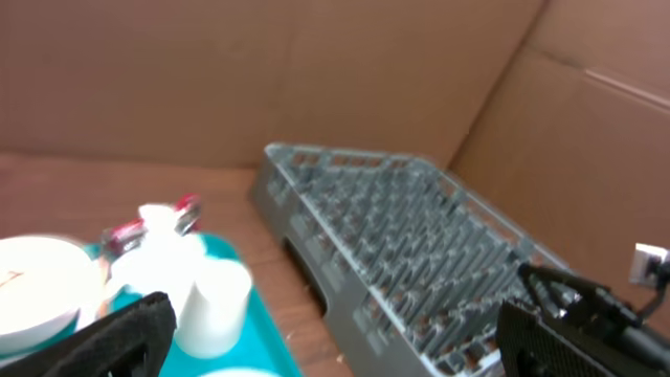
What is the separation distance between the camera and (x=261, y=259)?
533 millimetres

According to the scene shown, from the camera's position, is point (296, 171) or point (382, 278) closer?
point (382, 278)

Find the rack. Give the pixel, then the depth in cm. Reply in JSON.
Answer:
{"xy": [398, 241], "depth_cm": 67.9}

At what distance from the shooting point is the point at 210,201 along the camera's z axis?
1.992 feet

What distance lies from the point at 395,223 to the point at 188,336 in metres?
0.488

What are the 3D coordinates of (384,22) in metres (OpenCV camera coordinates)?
(0.102, -0.351, 0.712)

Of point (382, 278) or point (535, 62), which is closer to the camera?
point (382, 278)

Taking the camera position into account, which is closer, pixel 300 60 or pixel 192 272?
pixel 192 272

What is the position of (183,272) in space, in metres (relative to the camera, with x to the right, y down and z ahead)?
(-0.190, 0.104, 0.423)

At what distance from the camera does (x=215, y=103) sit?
631 millimetres

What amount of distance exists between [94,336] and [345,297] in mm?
400

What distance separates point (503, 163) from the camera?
1.006m

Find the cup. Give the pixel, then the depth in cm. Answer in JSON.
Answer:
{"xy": [214, 304], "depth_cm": 34.1}

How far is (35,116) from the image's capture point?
0.506m

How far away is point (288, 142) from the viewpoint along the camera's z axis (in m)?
0.763

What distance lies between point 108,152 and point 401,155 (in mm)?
655

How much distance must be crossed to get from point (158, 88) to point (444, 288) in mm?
575

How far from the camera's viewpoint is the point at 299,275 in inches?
21.07

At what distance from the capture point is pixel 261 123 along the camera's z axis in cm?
70.3
